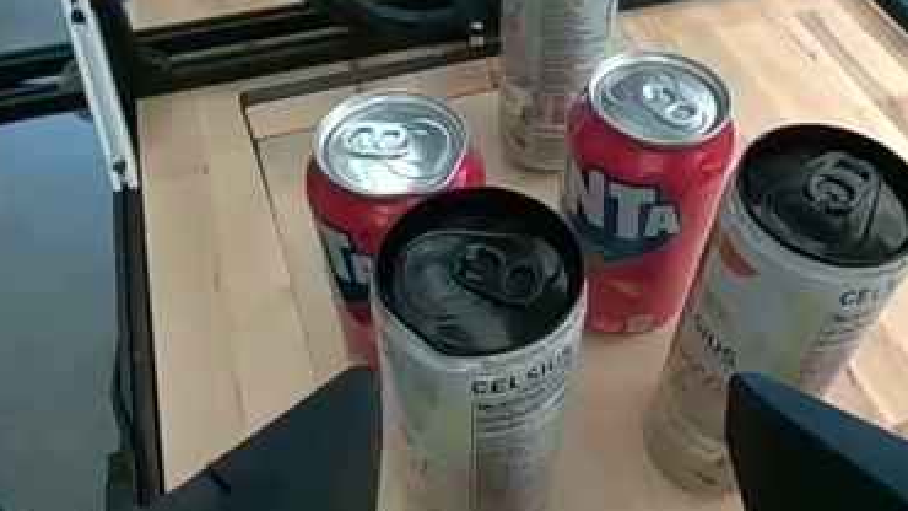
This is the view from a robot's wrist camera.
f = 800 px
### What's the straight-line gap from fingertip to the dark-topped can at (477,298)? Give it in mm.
91

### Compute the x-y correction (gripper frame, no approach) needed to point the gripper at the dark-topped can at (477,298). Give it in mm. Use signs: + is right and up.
(-17, -22)

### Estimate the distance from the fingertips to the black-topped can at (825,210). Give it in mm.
144

